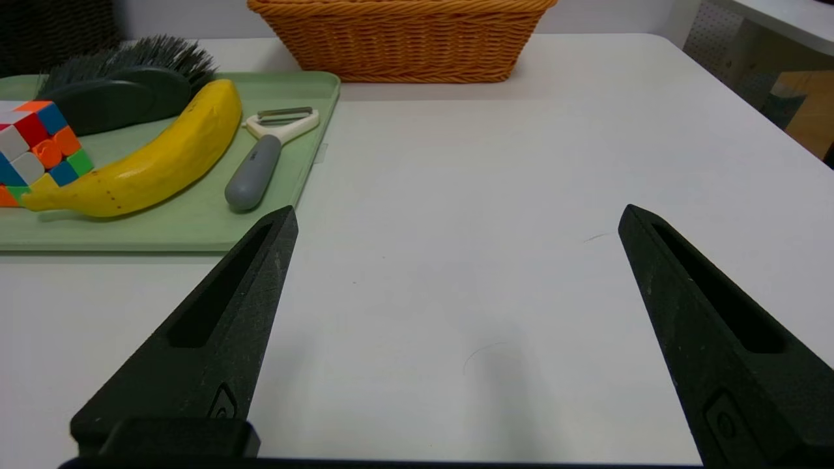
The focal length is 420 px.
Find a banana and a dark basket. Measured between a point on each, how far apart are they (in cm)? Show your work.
Banana: pixel (137, 181), depth ≈ 27.5 cm
Dark basket: pixel (53, 30), depth ≈ 43.9 cm
Offset across the image ≈ 26.8 cm
Depth offset = 43.9 − 27.5 = 16.4 cm
Distance = √(offset across the image² + depth offset²) = √(26.8² + 16.4²) = 31.4 cm
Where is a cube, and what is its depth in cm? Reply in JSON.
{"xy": [44, 160], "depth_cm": 29.7}
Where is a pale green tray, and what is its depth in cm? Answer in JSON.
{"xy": [192, 223], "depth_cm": 28.2}
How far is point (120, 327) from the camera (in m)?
0.22
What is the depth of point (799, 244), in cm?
25.9
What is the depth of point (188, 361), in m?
0.07
